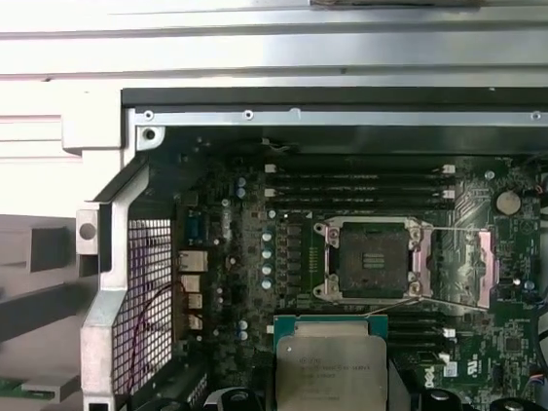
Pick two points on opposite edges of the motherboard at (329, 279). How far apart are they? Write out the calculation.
Physical span ≈ 30.7 cm
Edges: (178, 276), (538, 284)
Apparent span = √((538 − 178)² + (284 − 276)²) = 360 px
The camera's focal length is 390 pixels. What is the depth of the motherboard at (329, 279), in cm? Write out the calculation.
Distance = focal length × physical span / apparent span = 390 × 30.7 / 360 = 33.3 cm
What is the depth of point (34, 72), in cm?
36.5
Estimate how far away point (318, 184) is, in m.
0.338
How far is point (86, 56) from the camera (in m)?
0.365
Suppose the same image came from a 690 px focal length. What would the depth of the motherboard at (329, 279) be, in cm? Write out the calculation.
Distance = focal length × physical span / apparent span = 690 × 30.7 / 360 = 58.8 cm
